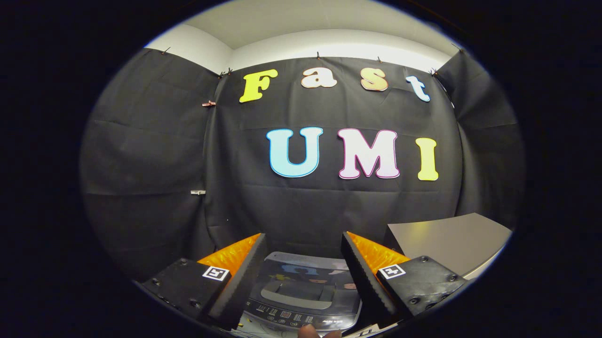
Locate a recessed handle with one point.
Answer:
(295,296)

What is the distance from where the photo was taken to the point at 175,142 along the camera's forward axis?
1.925 feet

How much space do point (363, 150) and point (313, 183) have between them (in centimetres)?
26.1

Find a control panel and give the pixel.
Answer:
(286,318)

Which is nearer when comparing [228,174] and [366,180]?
[366,180]

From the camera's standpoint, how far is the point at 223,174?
2.476 feet

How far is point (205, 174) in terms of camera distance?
74.8 centimetres

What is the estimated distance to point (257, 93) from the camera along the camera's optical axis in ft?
2.316

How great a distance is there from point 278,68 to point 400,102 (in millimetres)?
712

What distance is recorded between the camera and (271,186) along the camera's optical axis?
0.653 metres

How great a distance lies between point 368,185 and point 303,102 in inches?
20.52

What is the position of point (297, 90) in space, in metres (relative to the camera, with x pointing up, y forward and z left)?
(0.489, 0.662, 0.041)

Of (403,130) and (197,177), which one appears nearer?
(403,130)

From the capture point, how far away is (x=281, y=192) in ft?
2.097

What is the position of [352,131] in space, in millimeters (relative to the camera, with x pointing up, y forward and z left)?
(216, 612, -204)

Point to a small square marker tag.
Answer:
(216,273)

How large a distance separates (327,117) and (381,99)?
0.303m

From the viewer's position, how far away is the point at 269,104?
26.95 inches

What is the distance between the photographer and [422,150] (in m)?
0.562
